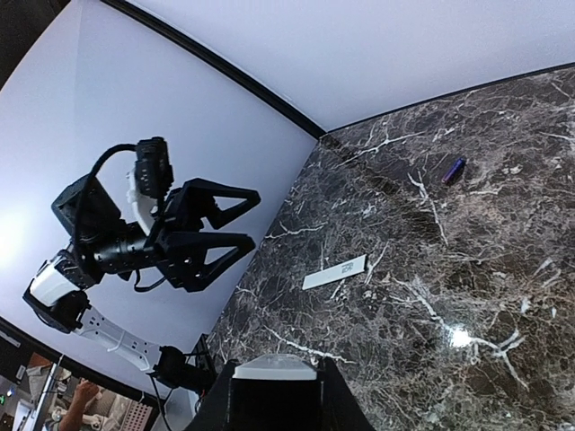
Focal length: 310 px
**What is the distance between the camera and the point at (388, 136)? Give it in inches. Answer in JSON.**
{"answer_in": 22.6}

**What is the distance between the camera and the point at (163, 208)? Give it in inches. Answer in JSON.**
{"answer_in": 12.1}

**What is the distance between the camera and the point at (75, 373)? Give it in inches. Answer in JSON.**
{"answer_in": 27.9}

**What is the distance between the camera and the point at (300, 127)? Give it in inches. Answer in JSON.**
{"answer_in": 36.8}

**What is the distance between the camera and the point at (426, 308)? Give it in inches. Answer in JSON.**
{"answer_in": 12.4}

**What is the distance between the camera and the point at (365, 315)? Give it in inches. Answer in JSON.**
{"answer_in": 15.3}

